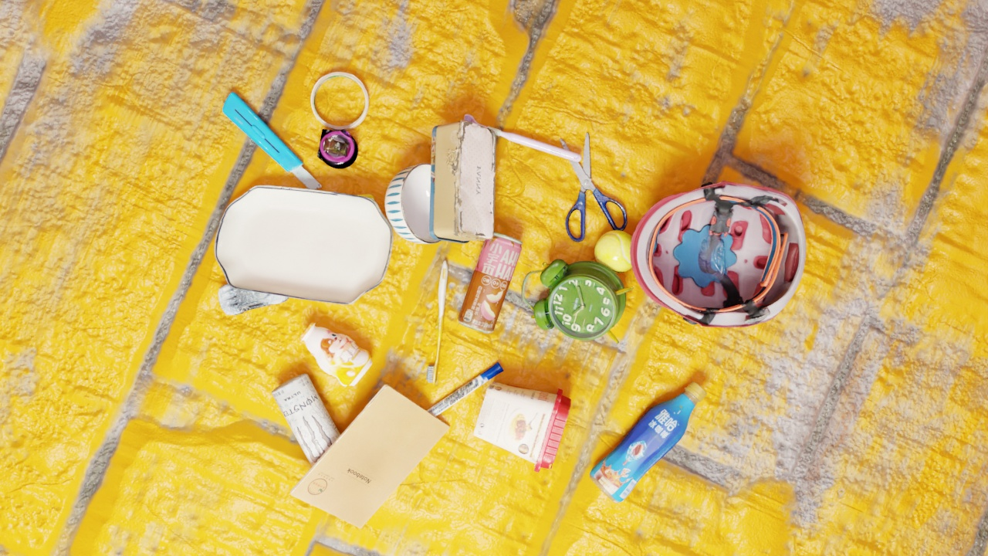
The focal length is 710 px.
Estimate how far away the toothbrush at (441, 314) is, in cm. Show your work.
Edge pixels: (446, 260), (430, 382)
Actual size parallel to the image plane ~ 18.8 cm
Size in pixels = sqrt((446 - 430)**2 + (382 - 260)**2) = 123 px
Distance from the camera = focal length * actual size / size in pixels = 710 * 18.8 / 123 = 108.5 cm
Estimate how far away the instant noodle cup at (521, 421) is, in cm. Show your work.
Edge pixels: (480, 408), (562, 435)
Actual size parallel to the image plane ~ 12.8 cm
Size in pixels = sqrt((562 - 480)**2 + (435 - 408)**2) = 86 px
Distance from the camera = focal length * actual size / size in pixels = 710 * 12.8 / 86 = 105.7 cm
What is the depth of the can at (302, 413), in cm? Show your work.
Edge pixels: (287, 381), (325, 451)
Actual size parallel to the image plane ~ 11.9 cm
Size in pixels = sqrt((325 - 287)**2 + (451 - 381)**2) = 80 px
Distance from the camera = focal length * actual size / size in pixels = 710 * 11.9 / 80 = 105.6 cm
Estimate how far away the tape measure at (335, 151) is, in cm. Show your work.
Edge pixels: (318, 150), (358, 150)
Actual size parallel to the image plane ~ 5.9 cm
Size in pixels = 358 - 318 = 40 px
Distance from the camera = focal length * actual size / size in pixels = 710 * 5.9 / 40 = 104.7 cm
